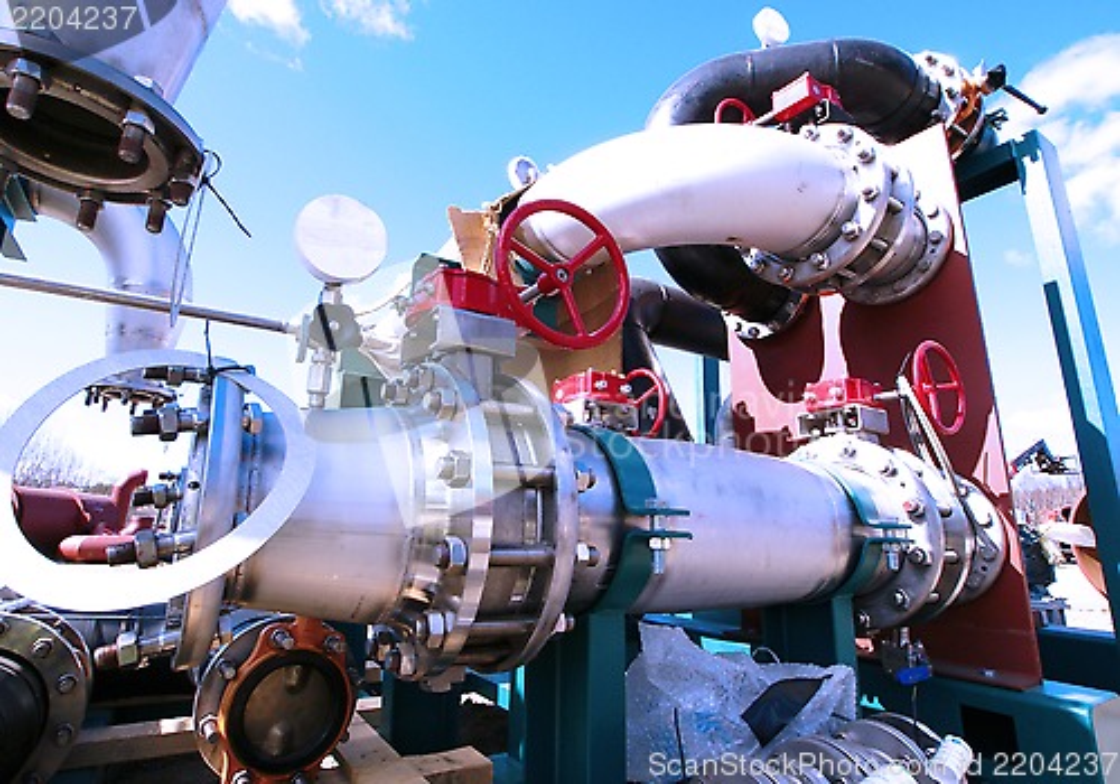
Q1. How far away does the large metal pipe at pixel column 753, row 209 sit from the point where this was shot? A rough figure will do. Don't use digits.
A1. one hundred ninety-one centimetres

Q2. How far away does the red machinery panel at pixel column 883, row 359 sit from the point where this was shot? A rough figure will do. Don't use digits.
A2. two hundred forty-five centimetres

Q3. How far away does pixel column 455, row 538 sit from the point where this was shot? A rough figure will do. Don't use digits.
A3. one hundred seventeen centimetres

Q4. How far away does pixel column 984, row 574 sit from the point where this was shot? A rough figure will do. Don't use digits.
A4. two hundred two centimetres

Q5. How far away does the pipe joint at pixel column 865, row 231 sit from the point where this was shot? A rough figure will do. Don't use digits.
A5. two hundred three centimetres

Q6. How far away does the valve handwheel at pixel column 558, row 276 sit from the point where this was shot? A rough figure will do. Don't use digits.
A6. one hundred forty-seven centimetres

